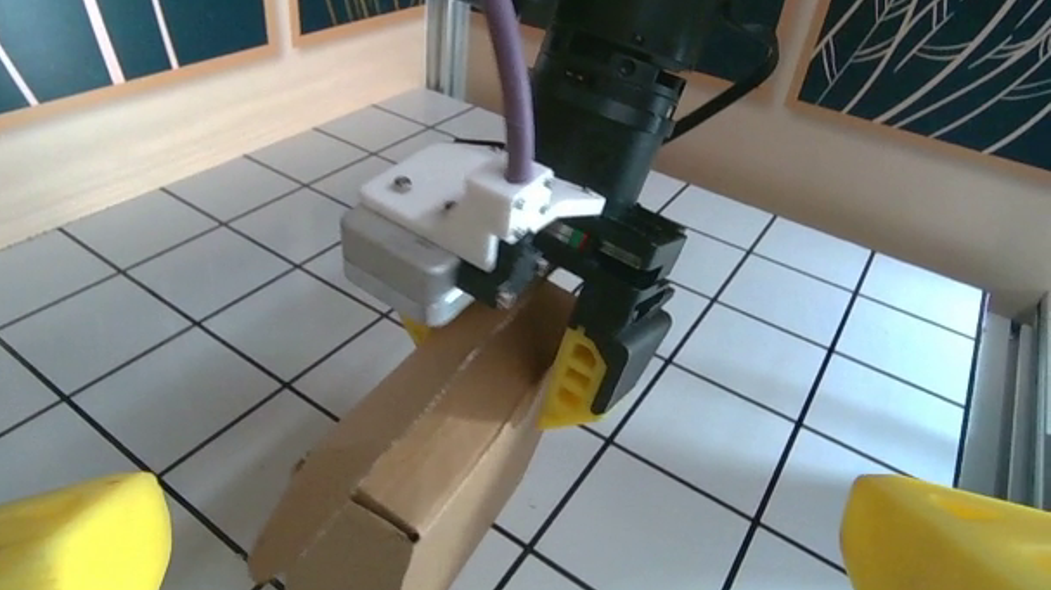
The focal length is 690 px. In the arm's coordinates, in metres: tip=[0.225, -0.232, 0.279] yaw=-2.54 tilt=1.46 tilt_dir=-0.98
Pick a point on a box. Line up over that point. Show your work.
Box: pixel (386, 507)
Where the gripper would land: below the image
Error right in the image ≈ -0.028 m
Error up in the image ≈ 0.087 m
Image right, in the arm's axes = (cos(yaw), sin(yaw)) = (cos(-2.54), sin(-2.54)) = (-0.824, -0.566)
Image up, in the arm's axes = (-sin(yaw), cos(yaw)) = (0.566, -0.824)
Move = error right × image right + error up × image up = -0.028 × (-0.824, -0.566) + 0.087 × (0.566, -0.824) = (0.072, -0.056) m
Target = tip + move = (0.225, -0.232) + (0.072, -0.056) = (0.297, -0.288) m
Distance to move = √(0.072² + (-0.056)²) = 0.091 m
Lined up already (within 0.02 m)? 0.091 ≥ 0.02, so no
